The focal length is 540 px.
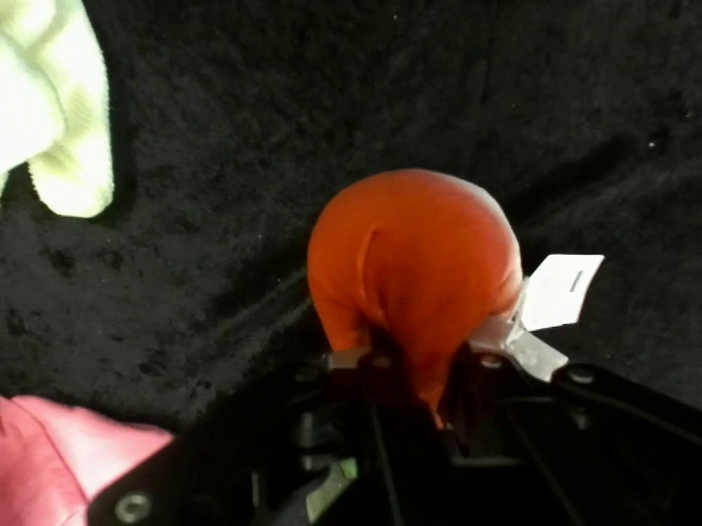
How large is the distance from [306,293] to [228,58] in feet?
0.352

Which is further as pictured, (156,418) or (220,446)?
(156,418)

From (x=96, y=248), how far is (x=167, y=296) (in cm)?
3.9

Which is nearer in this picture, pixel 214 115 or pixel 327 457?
pixel 327 457

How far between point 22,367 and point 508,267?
23.0 centimetres

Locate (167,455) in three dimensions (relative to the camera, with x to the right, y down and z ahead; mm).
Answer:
(-32, 34, 92)

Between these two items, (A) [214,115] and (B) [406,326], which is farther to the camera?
(A) [214,115]

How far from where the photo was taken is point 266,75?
0.737 feet

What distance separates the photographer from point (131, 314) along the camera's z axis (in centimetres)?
24.4

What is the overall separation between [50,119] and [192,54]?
68 mm

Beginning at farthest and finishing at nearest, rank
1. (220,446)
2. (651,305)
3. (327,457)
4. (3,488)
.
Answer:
(651,305)
(3,488)
(327,457)
(220,446)

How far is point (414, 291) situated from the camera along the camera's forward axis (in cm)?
14.3

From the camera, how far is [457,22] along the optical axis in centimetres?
22.4

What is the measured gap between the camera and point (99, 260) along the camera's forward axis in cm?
23.8

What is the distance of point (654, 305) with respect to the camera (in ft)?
0.833

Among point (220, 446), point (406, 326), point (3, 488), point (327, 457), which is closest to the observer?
point (220, 446)

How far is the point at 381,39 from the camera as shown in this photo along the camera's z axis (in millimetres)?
224

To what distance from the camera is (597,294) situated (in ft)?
0.826

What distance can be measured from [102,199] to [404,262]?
0.137 metres

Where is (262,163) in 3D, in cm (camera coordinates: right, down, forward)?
(-3.9, -4.4, 23.2)

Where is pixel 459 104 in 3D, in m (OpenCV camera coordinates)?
(0.045, -0.067, 0.231)

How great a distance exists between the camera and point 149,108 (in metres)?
0.225

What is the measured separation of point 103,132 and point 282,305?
10.6 cm
